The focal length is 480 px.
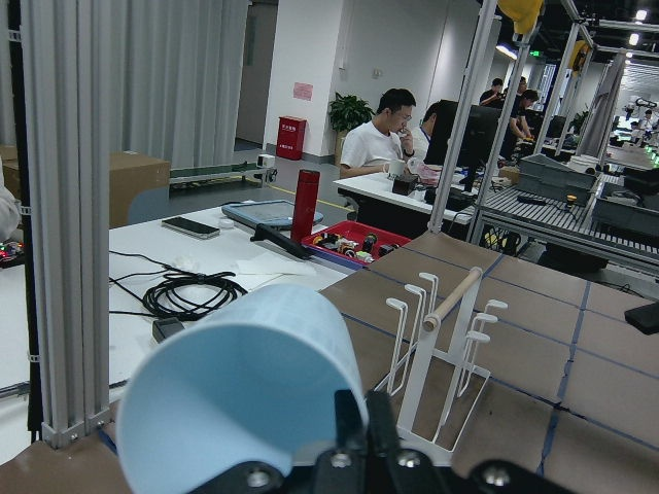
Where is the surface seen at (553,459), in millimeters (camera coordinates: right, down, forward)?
(294, 280, 632)

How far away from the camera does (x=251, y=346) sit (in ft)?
0.712

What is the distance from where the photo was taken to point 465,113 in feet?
4.472

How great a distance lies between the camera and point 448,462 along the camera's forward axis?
590mm

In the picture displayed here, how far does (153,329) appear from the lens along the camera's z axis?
2.857 ft

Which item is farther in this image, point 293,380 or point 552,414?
point 552,414

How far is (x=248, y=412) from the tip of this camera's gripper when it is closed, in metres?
0.064

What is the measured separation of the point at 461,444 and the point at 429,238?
893 mm

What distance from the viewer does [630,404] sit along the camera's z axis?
2.572 ft

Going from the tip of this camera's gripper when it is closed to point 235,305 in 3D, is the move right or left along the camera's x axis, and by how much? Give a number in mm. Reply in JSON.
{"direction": "left", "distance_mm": 48}

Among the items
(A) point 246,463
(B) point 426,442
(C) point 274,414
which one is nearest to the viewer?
(A) point 246,463

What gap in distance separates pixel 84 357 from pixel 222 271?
69.1cm

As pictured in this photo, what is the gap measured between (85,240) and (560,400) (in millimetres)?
718

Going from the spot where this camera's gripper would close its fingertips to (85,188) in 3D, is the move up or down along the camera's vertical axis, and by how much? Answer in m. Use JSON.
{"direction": "up", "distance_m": 0.113}

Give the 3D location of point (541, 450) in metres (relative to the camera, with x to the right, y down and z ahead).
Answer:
(0.283, 0.273, 0.646)

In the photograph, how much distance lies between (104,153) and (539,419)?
2.217ft

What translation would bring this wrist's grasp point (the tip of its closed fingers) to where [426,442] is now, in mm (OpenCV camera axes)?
(110, 192, 456)

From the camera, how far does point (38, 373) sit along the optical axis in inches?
19.41

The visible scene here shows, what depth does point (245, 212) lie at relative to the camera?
154.1 centimetres

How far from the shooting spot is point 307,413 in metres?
0.203

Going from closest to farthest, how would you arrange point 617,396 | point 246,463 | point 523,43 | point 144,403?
point 246,463 → point 144,403 → point 617,396 → point 523,43

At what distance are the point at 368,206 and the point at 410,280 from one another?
1.207m

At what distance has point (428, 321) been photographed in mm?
560

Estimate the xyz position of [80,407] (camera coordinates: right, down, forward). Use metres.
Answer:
(-0.271, 0.171, 0.514)

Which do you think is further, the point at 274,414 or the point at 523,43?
the point at 523,43

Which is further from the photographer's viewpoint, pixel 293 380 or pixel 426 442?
pixel 426 442

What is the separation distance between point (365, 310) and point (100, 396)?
20.76 inches
